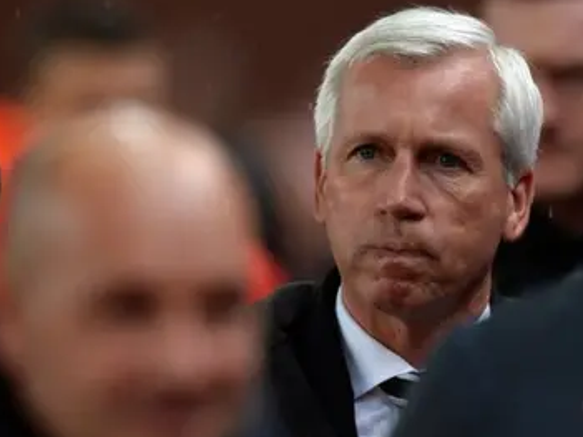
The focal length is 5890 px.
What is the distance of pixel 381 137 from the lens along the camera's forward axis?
9.30 metres

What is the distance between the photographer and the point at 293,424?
8.88m

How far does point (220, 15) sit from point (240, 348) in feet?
45.3

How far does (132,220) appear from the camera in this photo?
558 cm

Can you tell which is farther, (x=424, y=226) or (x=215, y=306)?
(x=424, y=226)

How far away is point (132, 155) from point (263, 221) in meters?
6.30

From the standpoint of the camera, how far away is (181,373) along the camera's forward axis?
5486 millimetres

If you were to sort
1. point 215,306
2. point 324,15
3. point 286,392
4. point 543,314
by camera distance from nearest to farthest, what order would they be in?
point 215,306
point 543,314
point 286,392
point 324,15

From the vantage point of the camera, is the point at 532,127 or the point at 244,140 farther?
the point at 244,140

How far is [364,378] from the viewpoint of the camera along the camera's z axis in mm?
9155

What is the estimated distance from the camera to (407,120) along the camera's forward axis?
930 cm

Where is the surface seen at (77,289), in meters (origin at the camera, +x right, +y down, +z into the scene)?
(-0.20, 0.07, 5.54)

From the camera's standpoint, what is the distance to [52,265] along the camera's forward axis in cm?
560

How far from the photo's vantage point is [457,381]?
7255mm

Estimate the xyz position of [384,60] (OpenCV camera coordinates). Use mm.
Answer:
(149, -252, 9414)

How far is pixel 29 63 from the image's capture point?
1426cm

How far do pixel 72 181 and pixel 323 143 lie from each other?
12.8 feet

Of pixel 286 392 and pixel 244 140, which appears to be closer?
pixel 286 392

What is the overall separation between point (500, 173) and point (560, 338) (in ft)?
7.36

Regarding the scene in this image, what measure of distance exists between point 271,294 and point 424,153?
14.6 inches

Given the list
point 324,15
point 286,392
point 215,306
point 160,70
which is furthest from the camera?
point 324,15

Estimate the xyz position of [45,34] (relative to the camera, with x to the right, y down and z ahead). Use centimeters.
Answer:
(-59, -44, 1414)

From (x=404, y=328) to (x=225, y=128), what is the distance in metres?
4.84
